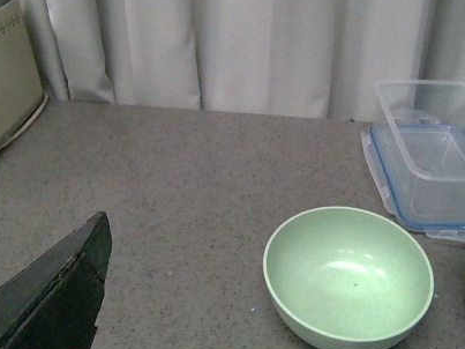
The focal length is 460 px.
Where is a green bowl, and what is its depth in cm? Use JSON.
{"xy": [349, 276], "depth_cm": 42.0}
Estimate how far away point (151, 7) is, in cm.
62.2
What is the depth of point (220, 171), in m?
0.576
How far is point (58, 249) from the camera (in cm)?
8.6
